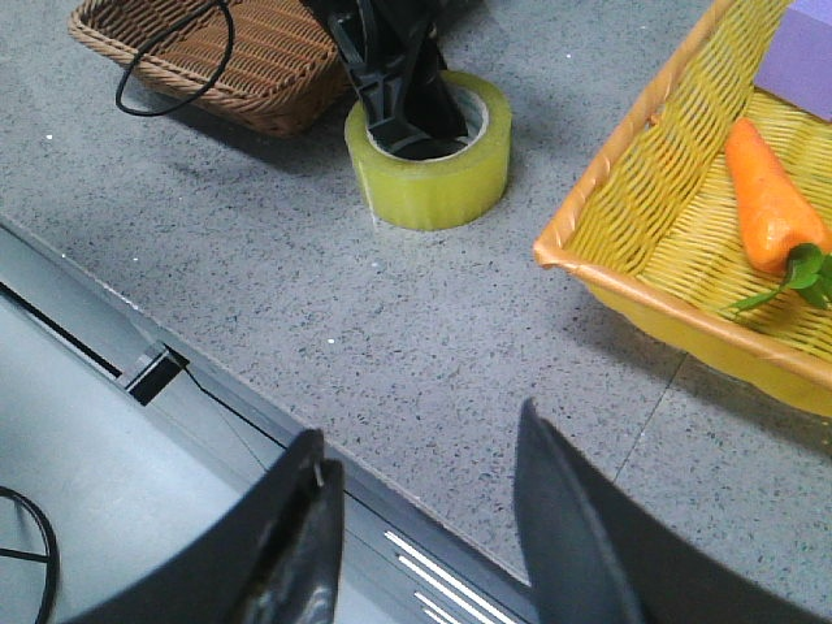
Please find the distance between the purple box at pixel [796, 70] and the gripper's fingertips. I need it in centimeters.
44.3cm.
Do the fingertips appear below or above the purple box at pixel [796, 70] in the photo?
Below.
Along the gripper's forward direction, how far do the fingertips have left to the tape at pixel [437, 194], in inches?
12.4in.
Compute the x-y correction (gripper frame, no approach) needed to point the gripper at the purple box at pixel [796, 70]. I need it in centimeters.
Right 25.1cm; up 6.1cm.
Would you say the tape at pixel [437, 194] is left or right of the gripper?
Right.
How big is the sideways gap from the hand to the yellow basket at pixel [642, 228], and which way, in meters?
Right 0.128m.
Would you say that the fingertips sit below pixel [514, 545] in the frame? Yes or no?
No.
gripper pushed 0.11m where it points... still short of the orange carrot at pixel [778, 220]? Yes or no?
Yes.
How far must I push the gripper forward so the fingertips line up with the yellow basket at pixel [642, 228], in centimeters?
26.3cm.
